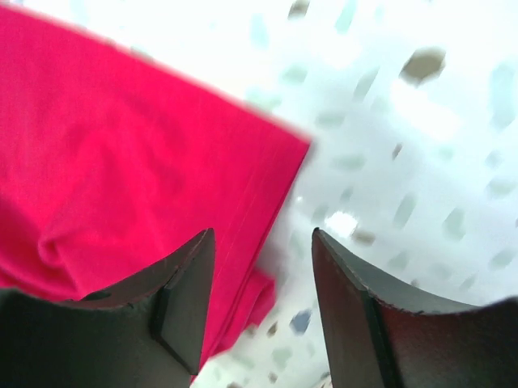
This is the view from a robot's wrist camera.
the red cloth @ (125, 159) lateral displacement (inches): left 4
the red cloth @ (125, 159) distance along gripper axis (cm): 7
